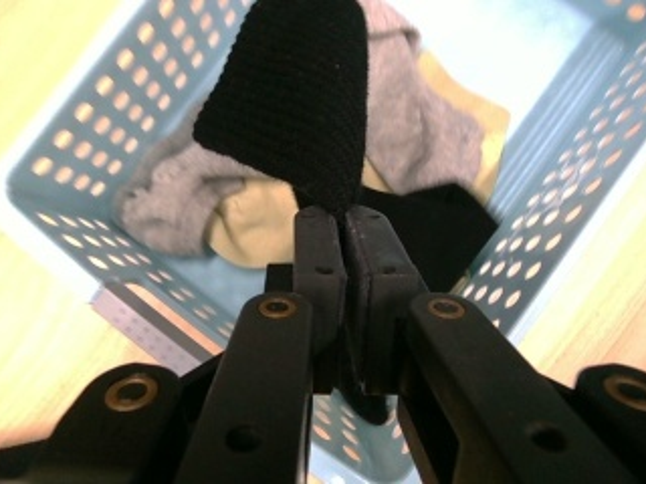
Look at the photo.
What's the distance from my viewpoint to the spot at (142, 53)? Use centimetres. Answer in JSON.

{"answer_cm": 20.1}

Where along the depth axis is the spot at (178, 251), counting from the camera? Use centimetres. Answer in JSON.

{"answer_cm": 24.5}

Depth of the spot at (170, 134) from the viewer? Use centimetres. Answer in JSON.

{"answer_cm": 25.5}

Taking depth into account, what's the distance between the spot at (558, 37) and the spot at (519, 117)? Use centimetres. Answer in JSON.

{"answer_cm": 5.5}

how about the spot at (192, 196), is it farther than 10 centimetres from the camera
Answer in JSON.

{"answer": true}

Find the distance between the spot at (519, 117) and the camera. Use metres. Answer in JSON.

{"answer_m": 0.264}

